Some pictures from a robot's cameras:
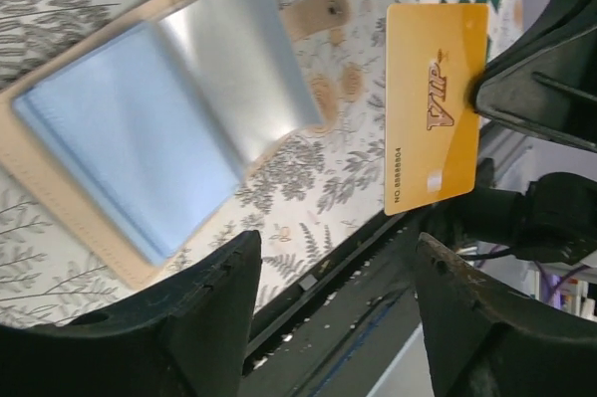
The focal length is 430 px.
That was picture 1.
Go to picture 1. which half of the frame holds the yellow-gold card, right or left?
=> right
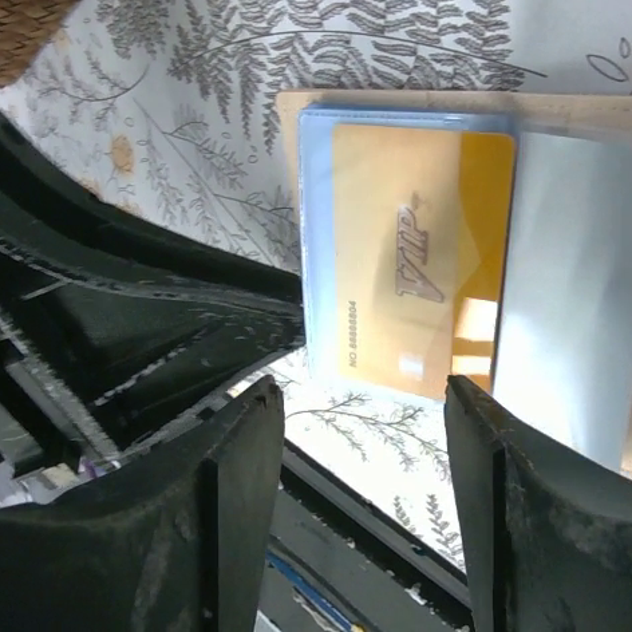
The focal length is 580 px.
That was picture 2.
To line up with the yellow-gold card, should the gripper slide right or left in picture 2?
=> right
